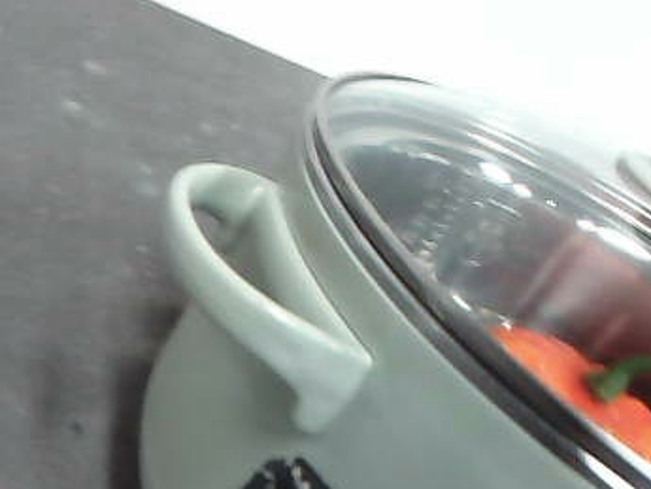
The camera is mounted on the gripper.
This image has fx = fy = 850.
**Compare the steamer seen at (x=423, y=486) with pixel (x=68, y=197): which one is closer to the camera?**
the steamer seen at (x=423, y=486)

**Distance between pixel (x=206, y=284) and the steamer seen at (x=423, y=486) please
Roughly is fine.**
approximately 6 centimetres

**Pixel (x=316, y=244) and pixel (x=161, y=450): distance? Roughly is fine.**
approximately 8 centimetres

